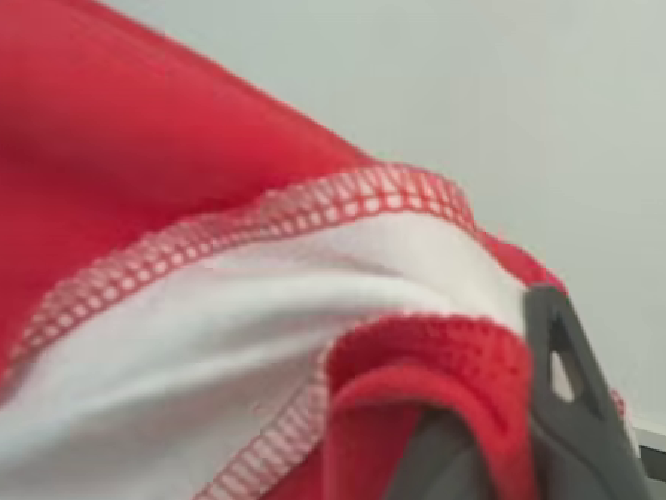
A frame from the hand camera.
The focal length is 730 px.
What distance is point <537, 76> from the camera at? Report lengths in m. No need to be exact. 0.58
Camera distance of point <382, 84>? Report lengths in m. No need to be exact. 0.68
What is the distance between the camera and point <620, 326>? Report lengths in m. No need to be exact. 0.63
